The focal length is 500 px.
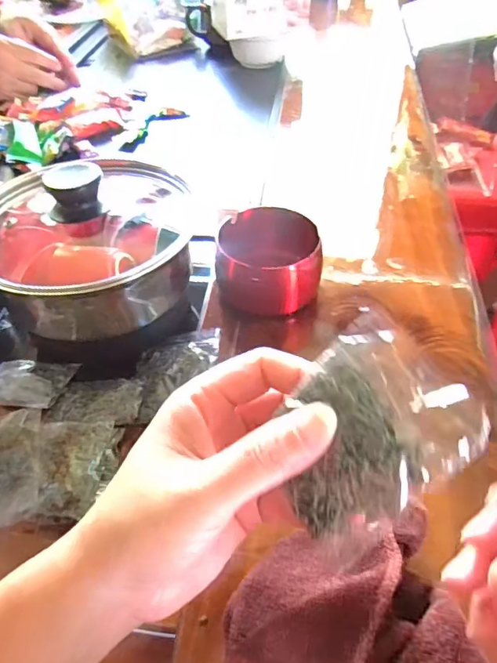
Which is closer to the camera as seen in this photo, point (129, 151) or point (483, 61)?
point (129, 151)

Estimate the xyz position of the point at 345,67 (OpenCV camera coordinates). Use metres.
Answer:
(0.264, -0.720, 1.355)

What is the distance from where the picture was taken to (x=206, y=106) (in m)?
0.732

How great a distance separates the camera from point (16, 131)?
1.995ft

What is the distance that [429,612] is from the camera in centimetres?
22.2

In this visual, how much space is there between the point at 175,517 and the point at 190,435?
33mm

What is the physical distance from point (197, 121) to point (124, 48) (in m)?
0.337

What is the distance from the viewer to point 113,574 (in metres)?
0.177

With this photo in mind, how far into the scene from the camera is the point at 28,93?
68.8cm

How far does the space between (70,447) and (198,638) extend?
125 millimetres

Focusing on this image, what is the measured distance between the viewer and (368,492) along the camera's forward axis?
17.1 centimetres

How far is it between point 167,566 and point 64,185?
25.1 cm

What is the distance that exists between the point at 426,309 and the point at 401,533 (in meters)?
0.203

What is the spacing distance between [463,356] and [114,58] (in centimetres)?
82.4

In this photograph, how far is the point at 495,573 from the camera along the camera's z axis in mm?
154

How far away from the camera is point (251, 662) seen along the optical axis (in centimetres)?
19.0

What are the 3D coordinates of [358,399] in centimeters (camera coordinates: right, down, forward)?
(4.0, 2.4, 18.0)

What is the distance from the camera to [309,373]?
0.194 metres

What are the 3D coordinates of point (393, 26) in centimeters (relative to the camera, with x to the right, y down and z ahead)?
(53.3, -112.6, 183.5)

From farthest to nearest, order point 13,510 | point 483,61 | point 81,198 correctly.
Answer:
1. point 483,61
2. point 81,198
3. point 13,510

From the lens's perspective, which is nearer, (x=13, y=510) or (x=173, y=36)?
(x=13, y=510)

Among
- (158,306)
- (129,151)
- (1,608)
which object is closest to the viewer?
(1,608)

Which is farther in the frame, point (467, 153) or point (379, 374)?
point (467, 153)
